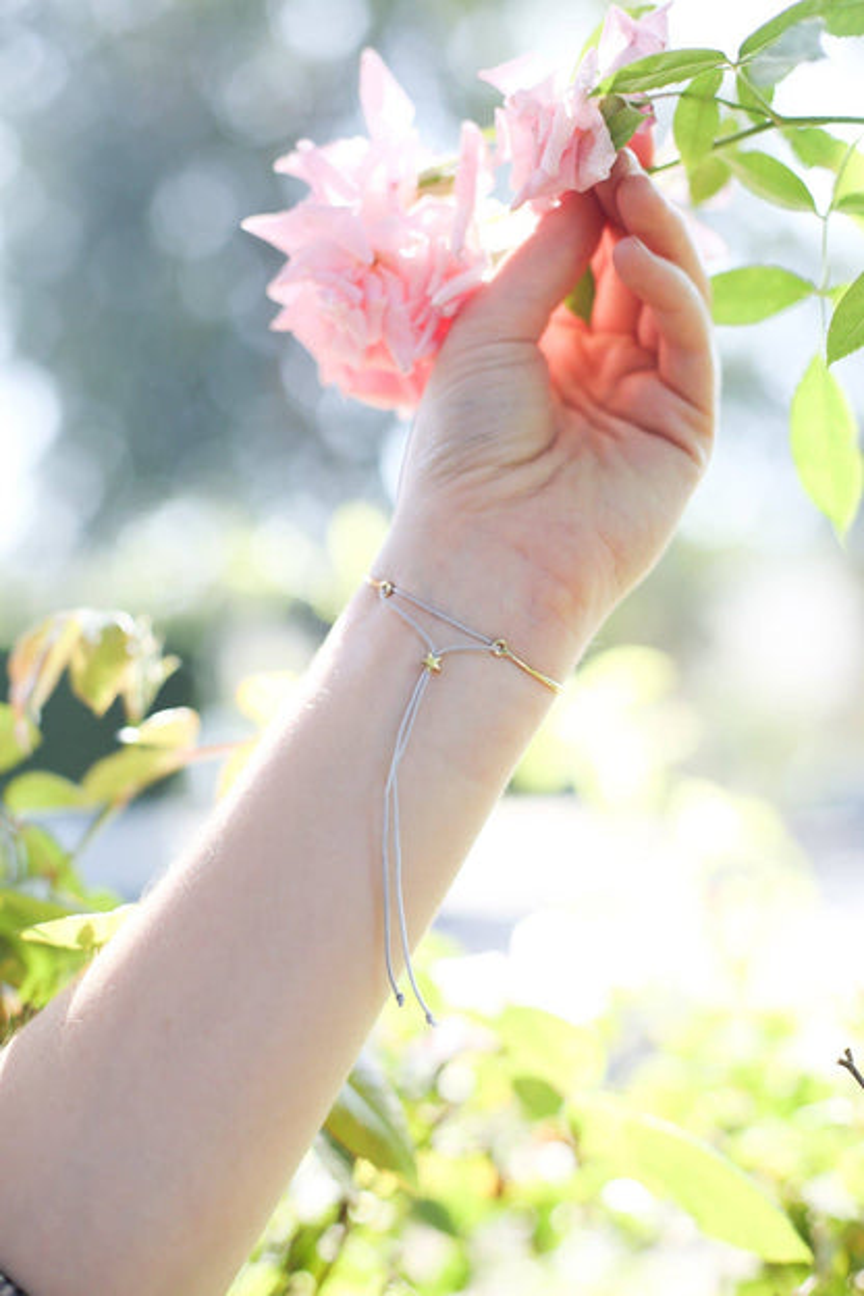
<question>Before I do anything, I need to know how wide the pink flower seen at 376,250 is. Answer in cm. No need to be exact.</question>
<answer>It's about 6 cm across.</answer>
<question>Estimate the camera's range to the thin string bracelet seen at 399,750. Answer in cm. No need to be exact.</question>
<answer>Its depth is about 39 cm.</answer>
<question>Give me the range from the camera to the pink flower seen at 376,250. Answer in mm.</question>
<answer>It's roughly 434 mm from the lens.</answer>
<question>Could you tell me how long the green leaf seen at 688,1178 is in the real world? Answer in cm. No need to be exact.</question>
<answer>6 cm end to end.</answer>
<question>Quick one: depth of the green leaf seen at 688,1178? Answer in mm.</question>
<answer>Looks like 391 mm.</answer>
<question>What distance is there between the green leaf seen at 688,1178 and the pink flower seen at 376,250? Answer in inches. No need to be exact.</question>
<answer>9 in or so.</answer>
